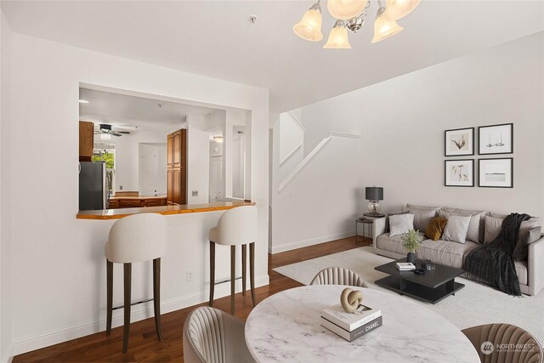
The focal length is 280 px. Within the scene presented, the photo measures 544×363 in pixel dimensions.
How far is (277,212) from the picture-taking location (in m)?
5.23

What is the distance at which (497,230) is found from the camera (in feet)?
13.4

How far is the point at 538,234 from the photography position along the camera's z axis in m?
3.47

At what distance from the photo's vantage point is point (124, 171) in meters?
7.20

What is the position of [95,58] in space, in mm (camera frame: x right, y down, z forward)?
(-1597, -1116, 2543)

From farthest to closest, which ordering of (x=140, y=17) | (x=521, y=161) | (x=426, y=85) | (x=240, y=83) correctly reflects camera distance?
1. (x=426, y=85)
2. (x=521, y=161)
3. (x=240, y=83)
4. (x=140, y=17)

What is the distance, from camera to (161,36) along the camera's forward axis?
7.38 feet

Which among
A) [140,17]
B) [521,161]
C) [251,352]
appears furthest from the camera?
[521,161]

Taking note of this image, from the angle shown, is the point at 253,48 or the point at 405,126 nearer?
the point at 253,48

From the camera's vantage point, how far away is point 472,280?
12.5 feet

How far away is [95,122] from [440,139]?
21.9ft

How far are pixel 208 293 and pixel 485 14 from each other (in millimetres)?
3543

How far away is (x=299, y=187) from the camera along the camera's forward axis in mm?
5574

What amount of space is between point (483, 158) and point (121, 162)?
768 cm

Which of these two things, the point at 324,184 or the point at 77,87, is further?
the point at 324,184

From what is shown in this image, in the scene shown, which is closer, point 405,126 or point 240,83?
point 240,83

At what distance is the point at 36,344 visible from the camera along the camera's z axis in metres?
2.33

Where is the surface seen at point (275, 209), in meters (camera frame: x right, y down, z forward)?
(0.07, 0.52, 5.20)

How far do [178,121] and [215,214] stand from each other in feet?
9.78

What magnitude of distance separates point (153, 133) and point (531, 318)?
745 cm

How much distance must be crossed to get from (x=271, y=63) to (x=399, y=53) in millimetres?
1189

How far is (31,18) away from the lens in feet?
6.56

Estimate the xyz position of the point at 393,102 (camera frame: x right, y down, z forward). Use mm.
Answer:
(2536, -1643, 5840)
